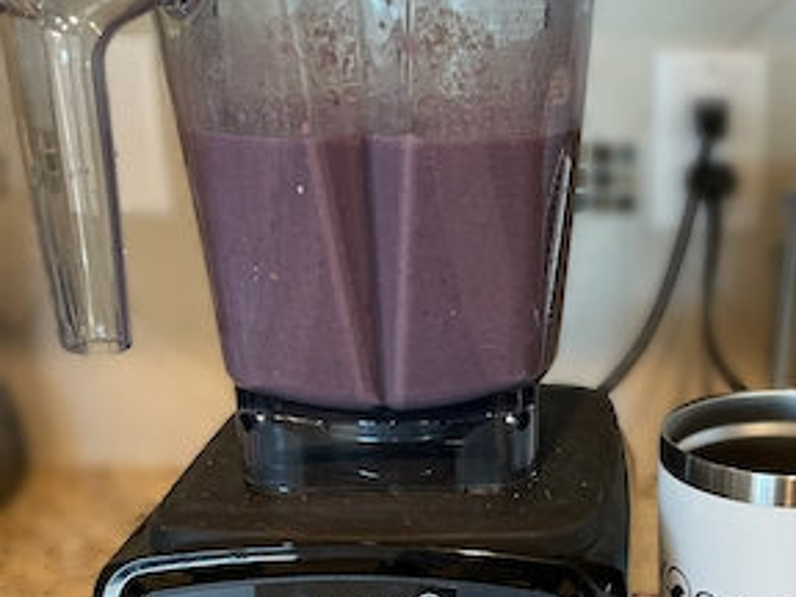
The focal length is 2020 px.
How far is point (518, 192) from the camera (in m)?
0.808
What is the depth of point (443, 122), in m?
0.792
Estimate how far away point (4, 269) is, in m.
1.209
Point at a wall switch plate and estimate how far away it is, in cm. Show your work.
Location: (142, 120)
Edges: (134, 26), (147, 214)
Span in pixels = sqrt((147 - 134)^2 + (214 - 26)^2) = 188 px
Actual span ≈ 10.9 cm
Depth = focal length * actual span / span in pixels = 2020 * 10.9 / 188 = 117.1 cm
